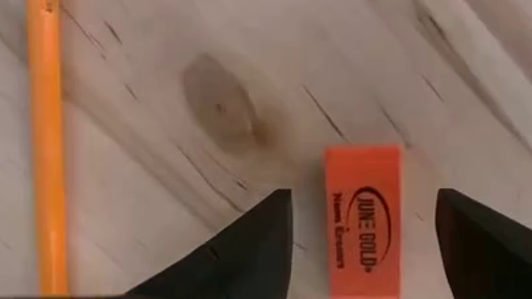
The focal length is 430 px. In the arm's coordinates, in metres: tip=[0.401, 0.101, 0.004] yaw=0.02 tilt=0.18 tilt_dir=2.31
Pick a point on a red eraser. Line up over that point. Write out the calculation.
Red eraser: at (365, 221)
Going straight down, the gripper lands at: (371, 204)
Offset right in the picture ≈ -0.001 m
Offset up in the picture ≈ -0.003 m
Picture right, in the arm's axes = (cos(yaw), sin(yaw)) = (cos(0.02), sin(0.02)) = (1.000, 0.020)
Picture up, in the arm's axes = (-sin(yaw), cos(yaw)) = (-0.020, 1.000)
Move = offset right · picture right + offset up · picture up = -0.001 · (1.000, 0.020) + (-0.003) · (-0.020, 1.000) = (-0.001, -0.003) m
Goal = tip + move = (0.401, 0.101) + (-0.001, -0.003) = (0.400, 0.098) m
Distance to move = √((-0.001)² + (-0.003)²) = 0.003 m
Lined up before moving (within 0.02 m)? 0.003 < 0.02, so yes
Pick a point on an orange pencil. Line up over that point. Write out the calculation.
Orange pencil: at (48, 91)
Going straight down, the gripper lands at: (371, 204)
Offset right in the picture ≈ -0.085 m
Offset up in the picture ≈ 0.028 m
Picture right, in the arm's axes = (cos(yaw), sin(yaw)) = (cos(0.02), sin(0.02)) = (1.000, 0.020)
Picture up, in the arm's axes = (-sin(yaw), cos(yaw)) = (-0.020, 1.000)
Move = offset right · picture right + offset up · picture up = -0.085 · (1.000, 0.020) + 0.028 · (-0.020, 1.000) = (-0.086, 0.026) m
Goal = tip + move = (0.401, 0.101) + (-0.086, 0.026) = (0.315, 0.127) m
Distance to move = √((-0.086)² + 0.026²) = 0.090 m
Lined up before moving (within 0.02 m)? 0.090 ≥ 0.02, so no
